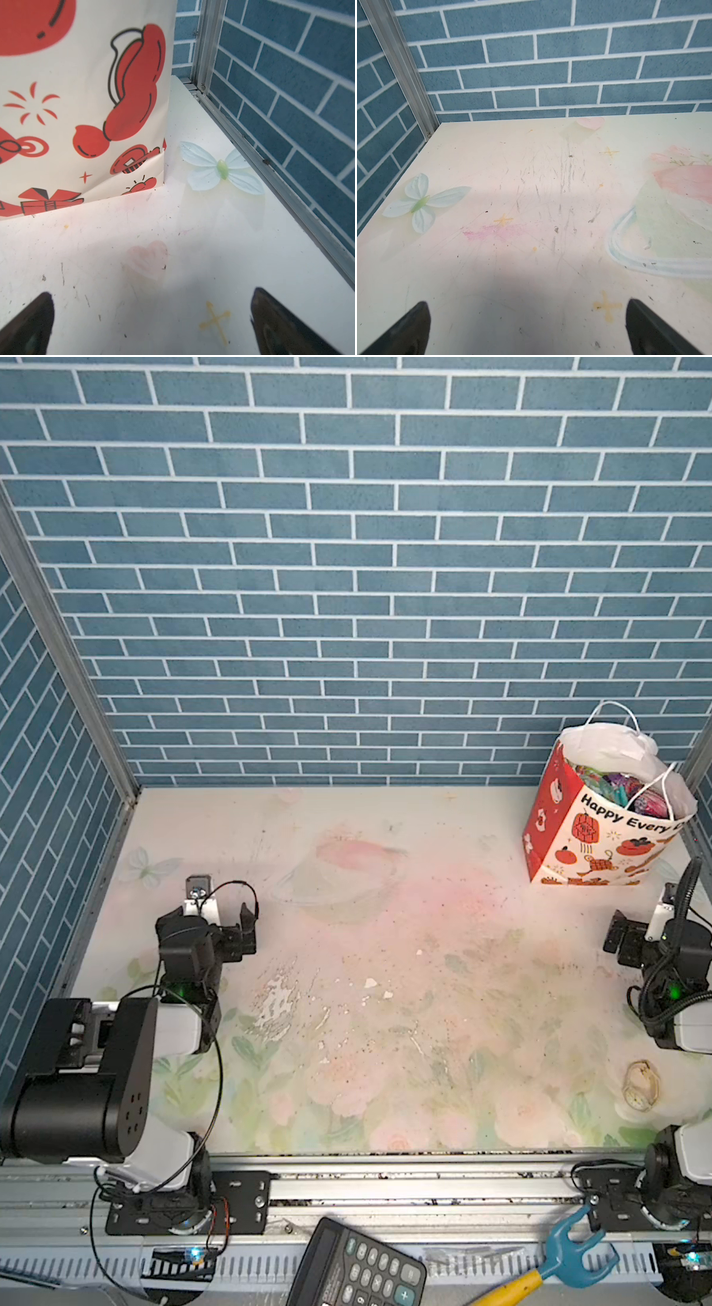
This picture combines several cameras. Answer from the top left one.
> what's the forward distance to the printed butterfly at (222, 172) from the fingertips along the tool axis
Measure in metres. No need to be exact.
0.17 m.
> Is it a move to the right to line the TCP up with the printed butterfly at (222, 172)? Write 1 for yes and 0 for no.
1
